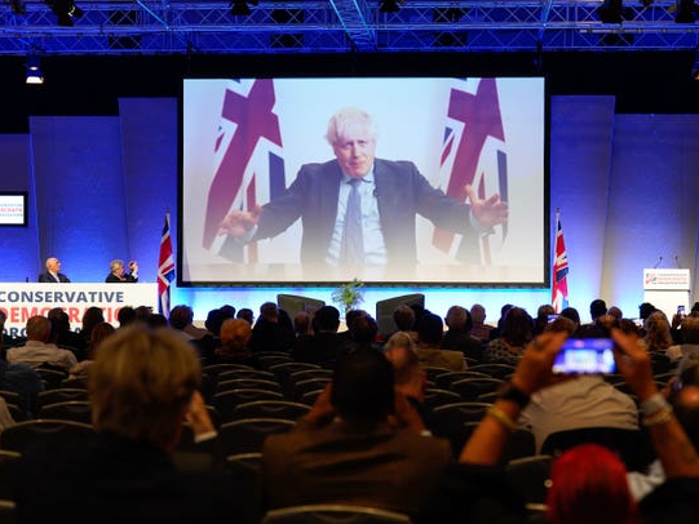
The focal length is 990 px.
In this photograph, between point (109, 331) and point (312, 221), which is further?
point (312, 221)

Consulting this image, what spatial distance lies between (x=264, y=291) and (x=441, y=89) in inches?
171

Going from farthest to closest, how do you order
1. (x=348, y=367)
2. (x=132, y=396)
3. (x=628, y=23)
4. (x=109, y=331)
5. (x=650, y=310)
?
(x=628, y=23) > (x=650, y=310) > (x=109, y=331) > (x=348, y=367) > (x=132, y=396)

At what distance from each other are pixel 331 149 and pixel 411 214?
1.67m

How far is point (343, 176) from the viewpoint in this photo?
1593 cm

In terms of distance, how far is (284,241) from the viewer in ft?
52.5

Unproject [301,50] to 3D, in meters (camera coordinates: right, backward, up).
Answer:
(-0.79, -16.45, 3.50)

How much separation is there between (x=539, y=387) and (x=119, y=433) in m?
0.95

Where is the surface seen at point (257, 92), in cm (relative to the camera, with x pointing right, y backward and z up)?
(-148, -1608, 275)

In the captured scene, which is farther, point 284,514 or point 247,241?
point 247,241

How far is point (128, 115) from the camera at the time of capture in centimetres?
1690

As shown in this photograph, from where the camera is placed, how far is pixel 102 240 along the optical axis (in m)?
17.2

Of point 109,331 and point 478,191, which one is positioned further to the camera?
point 478,191

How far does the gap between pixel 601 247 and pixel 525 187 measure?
1.81 meters

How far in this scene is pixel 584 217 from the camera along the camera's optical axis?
1650 centimetres

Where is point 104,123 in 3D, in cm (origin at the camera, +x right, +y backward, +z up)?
(-425, -1725, 240)

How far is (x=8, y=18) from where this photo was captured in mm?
15910

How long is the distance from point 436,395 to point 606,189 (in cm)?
1186

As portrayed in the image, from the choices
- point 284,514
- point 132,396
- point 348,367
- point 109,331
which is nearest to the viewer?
point 132,396

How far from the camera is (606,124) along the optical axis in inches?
646

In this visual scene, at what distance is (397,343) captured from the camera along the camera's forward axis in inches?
198

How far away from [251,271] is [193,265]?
97 centimetres

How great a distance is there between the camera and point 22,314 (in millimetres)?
12291
